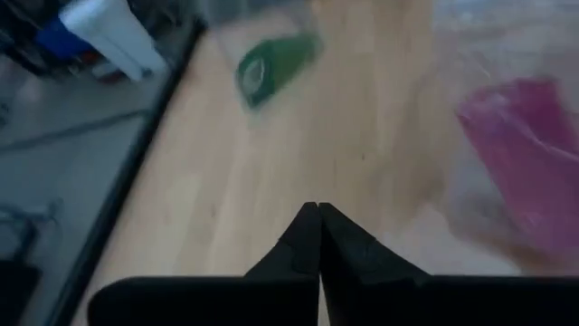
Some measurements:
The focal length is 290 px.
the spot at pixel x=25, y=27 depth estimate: 282.3 centimetres
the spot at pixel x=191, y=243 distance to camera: 32.8 centimetres
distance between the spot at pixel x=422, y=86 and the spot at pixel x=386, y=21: 13.5 centimetres
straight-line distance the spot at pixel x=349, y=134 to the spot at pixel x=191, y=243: 21.3 centimetres
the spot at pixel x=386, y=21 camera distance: 38.9 centimetres
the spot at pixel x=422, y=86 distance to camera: 31.0 centimetres
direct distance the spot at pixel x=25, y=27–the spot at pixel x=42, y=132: 104.0 centimetres
